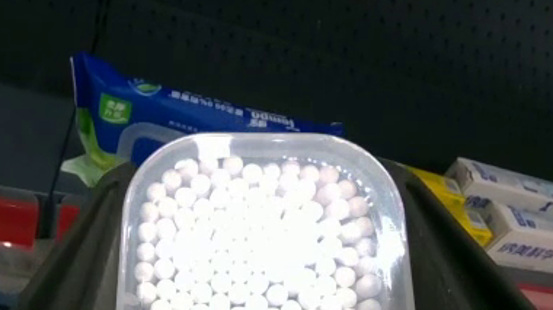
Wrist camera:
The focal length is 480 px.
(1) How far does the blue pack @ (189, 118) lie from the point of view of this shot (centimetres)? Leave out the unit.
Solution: 32.9
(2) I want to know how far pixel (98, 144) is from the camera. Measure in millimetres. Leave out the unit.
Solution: 335
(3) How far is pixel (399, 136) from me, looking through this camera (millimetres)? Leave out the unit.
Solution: 749
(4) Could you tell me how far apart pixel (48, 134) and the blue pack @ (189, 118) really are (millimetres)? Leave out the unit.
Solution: 161
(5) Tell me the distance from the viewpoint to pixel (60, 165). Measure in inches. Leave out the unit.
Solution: 15.0
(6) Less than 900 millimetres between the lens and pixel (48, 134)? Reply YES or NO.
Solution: YES
